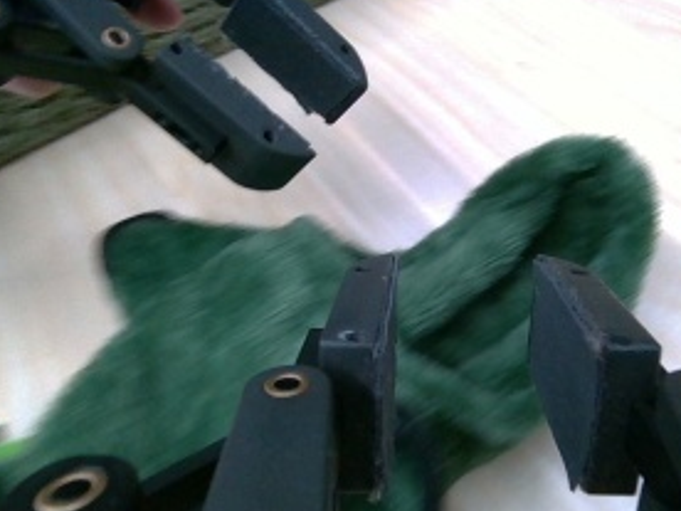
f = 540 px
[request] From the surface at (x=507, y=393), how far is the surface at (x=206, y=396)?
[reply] They're about 8.9 cm apart.
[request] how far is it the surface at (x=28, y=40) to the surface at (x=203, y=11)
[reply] Straight line: 21.8 cm.
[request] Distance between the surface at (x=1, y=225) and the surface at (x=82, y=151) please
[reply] It's about 5.6 cm.
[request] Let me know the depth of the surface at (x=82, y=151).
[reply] Depth: 31.7 cm.
